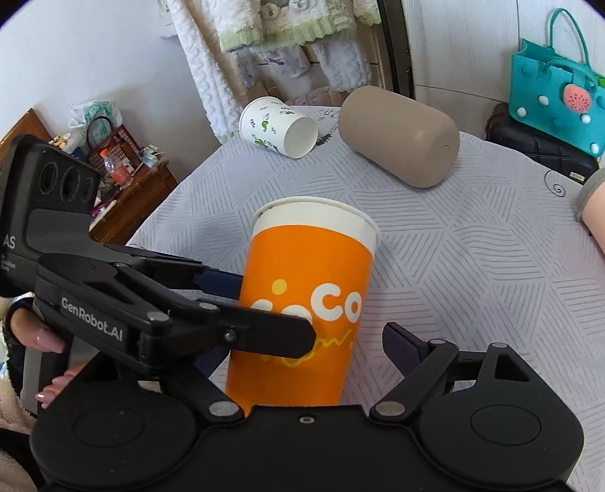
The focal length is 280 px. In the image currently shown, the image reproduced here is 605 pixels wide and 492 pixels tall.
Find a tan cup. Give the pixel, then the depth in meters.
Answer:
[400,134], 0.206 meters

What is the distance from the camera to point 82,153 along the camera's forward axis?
790mm

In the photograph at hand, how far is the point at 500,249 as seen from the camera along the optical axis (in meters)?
0.185

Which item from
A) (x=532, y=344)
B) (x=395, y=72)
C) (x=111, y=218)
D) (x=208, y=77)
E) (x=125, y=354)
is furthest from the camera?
(x=111, y=218)

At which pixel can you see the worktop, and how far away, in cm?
[472, 265], 18.5 cm

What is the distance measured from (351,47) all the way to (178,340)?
1.020m

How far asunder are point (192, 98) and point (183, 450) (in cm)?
151.3

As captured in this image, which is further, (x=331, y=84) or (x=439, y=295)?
(x=331, y=84)

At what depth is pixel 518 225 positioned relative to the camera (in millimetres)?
190

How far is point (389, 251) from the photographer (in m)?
0.213

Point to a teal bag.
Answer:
(556, 98)

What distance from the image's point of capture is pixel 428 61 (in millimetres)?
640

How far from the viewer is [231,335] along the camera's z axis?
3.81 inches

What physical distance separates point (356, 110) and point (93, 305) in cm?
25.3

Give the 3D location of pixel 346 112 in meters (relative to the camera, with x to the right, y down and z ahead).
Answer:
(0.040, -0.144, 0.240)

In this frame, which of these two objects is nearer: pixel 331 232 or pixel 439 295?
pixel 331 232

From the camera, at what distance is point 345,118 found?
0.800 ft

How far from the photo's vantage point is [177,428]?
0.151 ft

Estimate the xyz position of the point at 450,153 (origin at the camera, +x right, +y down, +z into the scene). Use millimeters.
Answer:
(127, -96, 207)

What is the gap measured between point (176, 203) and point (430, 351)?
34.0cm
